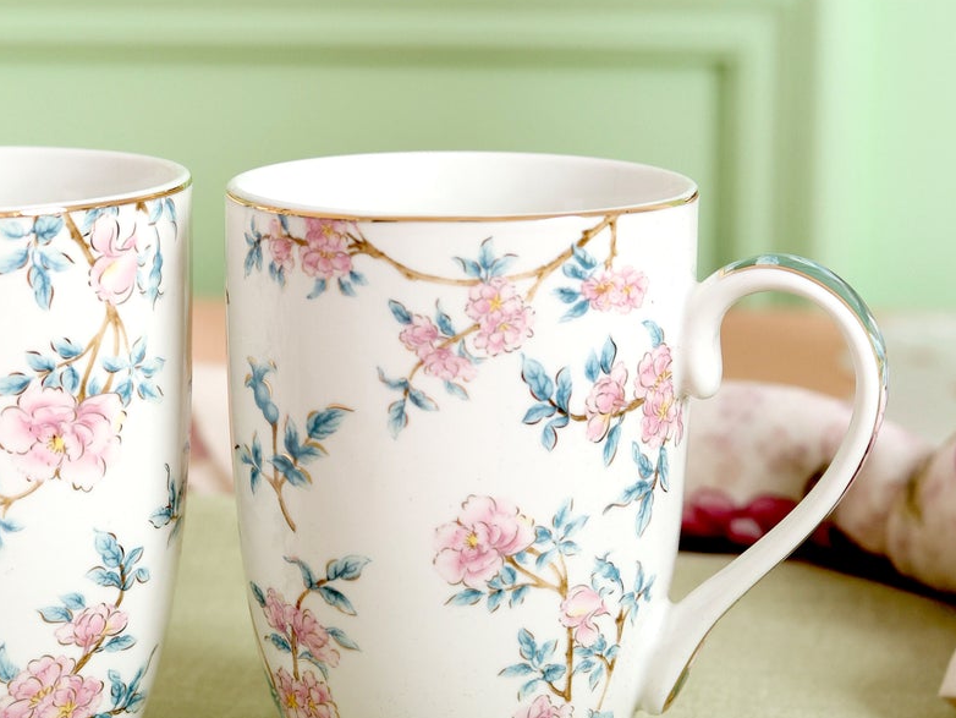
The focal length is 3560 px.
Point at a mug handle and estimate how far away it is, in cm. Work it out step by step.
Location: (814, 498)
Opposite edges: (660, 711), (814, 266)
Size in the image = sqrt((814 - 660)^2 + (711 - 266)^2) = 471 px
Actual size ≈ 8.1 cm
Depth = focal length * actual size / size in the image = 3560 * 8.1 / 471 = 61.2 cm
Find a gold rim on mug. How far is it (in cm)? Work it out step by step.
Location: (454, 214)
Opposite edges: (231, 188), (698, 188)
Size in the image = 698 - 231 = 467 px
Actual size ≈ 7.8 cm
Depth = focal length * actual size / size in the image = 3560 * 7.8 / 467 = 59.5 cm
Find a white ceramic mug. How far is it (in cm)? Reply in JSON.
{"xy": [483, 464], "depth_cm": 58.8}
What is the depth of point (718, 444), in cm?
75.8
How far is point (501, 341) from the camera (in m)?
0.585
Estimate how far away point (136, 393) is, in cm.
61.0
